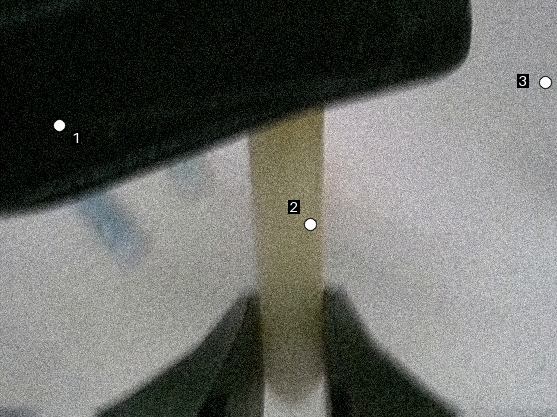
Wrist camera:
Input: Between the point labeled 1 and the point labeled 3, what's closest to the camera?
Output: point labeled 1
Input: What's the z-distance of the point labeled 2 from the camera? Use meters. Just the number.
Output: 0.120
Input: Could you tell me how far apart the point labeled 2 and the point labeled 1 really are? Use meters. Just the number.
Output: 0.050
